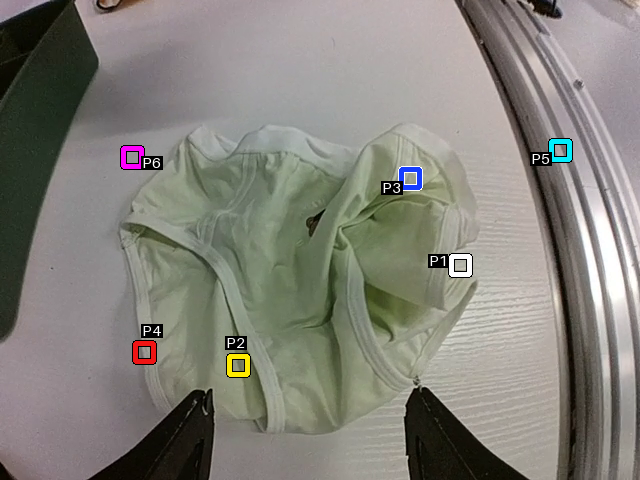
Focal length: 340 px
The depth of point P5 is 22 cm.
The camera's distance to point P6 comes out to 23 cm.
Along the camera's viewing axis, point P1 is 20 cm out.
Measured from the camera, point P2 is 16 cm away.
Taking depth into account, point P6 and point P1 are 24 cm apart.
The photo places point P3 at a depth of 18 cm.
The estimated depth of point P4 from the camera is 18 cm.
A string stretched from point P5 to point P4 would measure 33 cm.
